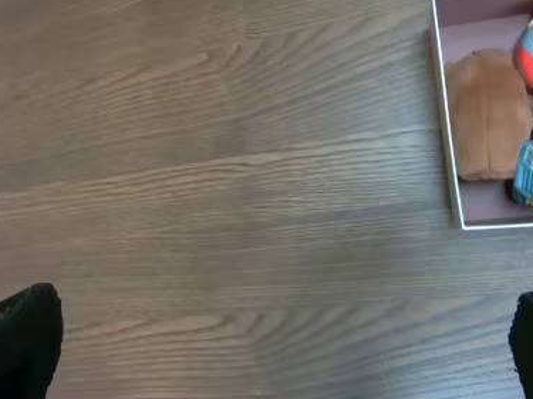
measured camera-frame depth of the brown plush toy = 35.6 centimeters.
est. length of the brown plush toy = 10.4 centimeters.
